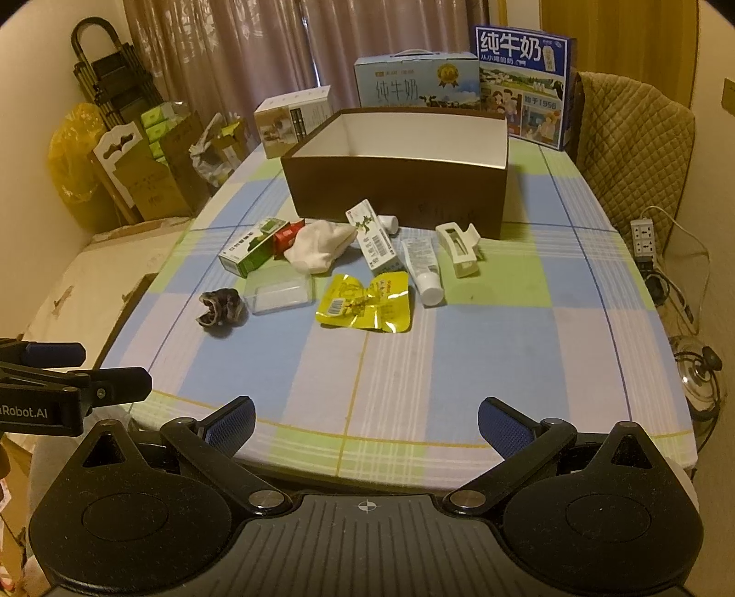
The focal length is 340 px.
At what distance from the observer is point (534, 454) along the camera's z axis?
7.0cm

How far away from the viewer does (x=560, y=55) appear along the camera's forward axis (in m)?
0.461

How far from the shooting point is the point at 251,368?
383mm

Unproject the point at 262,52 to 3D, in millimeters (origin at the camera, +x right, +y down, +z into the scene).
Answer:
(-526, -1339, 1289)

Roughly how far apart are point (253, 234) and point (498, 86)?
0.632 metres

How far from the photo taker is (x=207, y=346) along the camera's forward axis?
414mm

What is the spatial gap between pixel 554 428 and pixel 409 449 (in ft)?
0.777

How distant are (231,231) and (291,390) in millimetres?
370

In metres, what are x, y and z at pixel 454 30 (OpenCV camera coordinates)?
(0.381, -1.258, 1.078)

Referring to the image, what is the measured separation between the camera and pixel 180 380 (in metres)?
0.384

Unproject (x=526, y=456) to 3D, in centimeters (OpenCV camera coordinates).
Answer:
(3.7, 3.2, 7.0)

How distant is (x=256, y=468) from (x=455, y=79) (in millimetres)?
789

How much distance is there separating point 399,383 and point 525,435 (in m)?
0.257

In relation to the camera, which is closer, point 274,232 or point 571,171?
point 274,232

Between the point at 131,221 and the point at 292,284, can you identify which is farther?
the point at 131,221

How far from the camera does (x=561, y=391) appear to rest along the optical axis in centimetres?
30.8

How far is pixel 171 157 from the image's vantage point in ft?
3.582

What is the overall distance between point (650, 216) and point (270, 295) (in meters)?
1.040

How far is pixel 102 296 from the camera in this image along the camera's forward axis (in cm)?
101.5

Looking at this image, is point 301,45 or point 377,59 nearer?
point 377,59

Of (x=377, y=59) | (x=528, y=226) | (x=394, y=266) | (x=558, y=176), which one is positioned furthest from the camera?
(x=377, y=59)

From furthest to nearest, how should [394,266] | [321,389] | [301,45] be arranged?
[301,45] > [394,266] > [321,389]

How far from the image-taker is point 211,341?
16.48 inches
